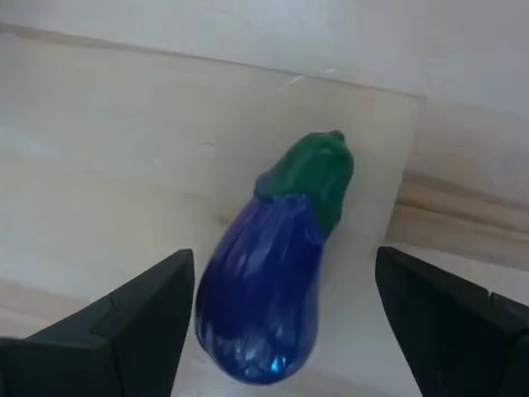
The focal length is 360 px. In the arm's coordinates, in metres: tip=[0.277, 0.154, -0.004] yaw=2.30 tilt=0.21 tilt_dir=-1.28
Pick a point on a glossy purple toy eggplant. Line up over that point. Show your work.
Glossy purple toy eggplant: pixel (256, 296)
Going straight down, the gripper lands at: (286, 261)
Gap right in the image: about -0.006 m
Gap up in the image: about -0.002 m
Image right, in the arm's axes = (cos(yaw), sin(yaw)) = (cos(2.30), sin(2.30)) = (-0.666, 0.746)
Image up, in the arm's axes = (-sin(yaw), cos(yaw)) = (-0.746, -0.666)
Move = gap right * image right + gap up * image up = -0.006 * (-0.666, 0.746) + (-0.002) * (-0.746, -0.666) = (0.005, -0.003) m
Target = tip + move = (0.277, 0.154) + (0.005, -0.003) = (0.282, 0.151) m
Length of the move = sqrt(0.005^2 + (-0.003)^2) = 0.006 m
Lined up before moving (within 0.02 m)? 0.006 < 0.02, so yes
